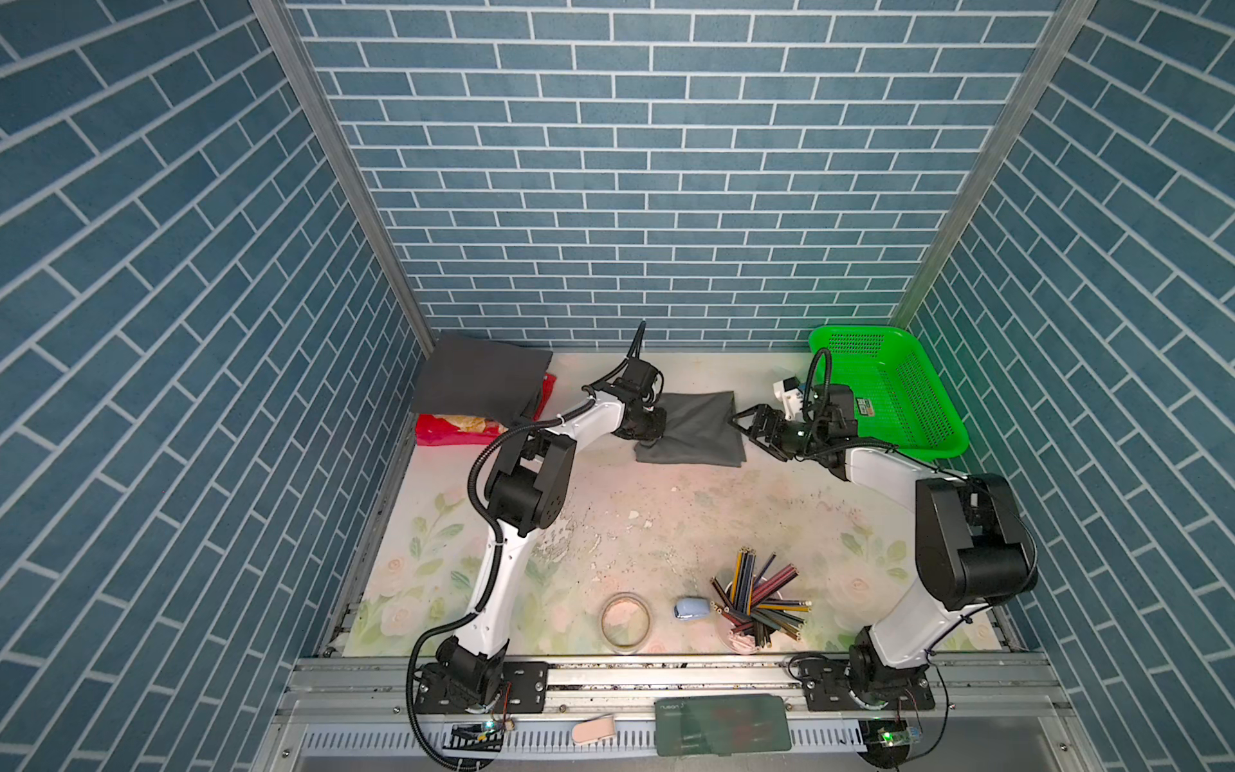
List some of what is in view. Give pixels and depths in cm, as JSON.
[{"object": "pink eraser block", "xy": [600, 727], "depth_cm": 69.8}, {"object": "roll of clear tape", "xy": [626, 623], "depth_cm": 81.7}, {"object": "small blue pencil sharpener", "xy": [685, 609], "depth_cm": 79.3}, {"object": "bundle of coloured pencils", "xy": [750, 600], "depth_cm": 75.9}, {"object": "folded dark grey t shirt", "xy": [482, 376], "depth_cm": 101.2}]
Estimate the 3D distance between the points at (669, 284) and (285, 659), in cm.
99.5
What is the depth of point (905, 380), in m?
1.145
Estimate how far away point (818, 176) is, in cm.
91.8
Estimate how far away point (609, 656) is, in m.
0.787
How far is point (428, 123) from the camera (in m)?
0.845
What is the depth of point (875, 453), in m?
0.662
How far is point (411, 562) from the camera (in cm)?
88.8
